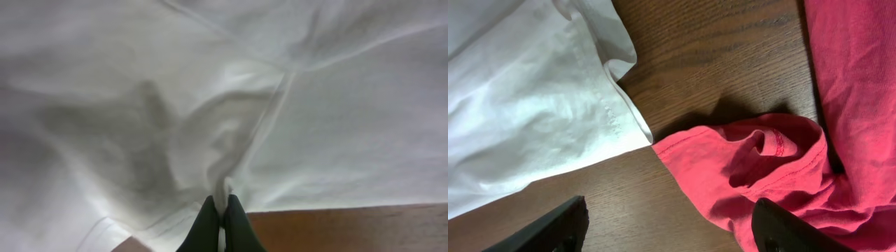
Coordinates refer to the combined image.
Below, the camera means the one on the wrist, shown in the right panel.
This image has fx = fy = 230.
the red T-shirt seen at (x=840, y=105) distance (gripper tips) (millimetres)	132
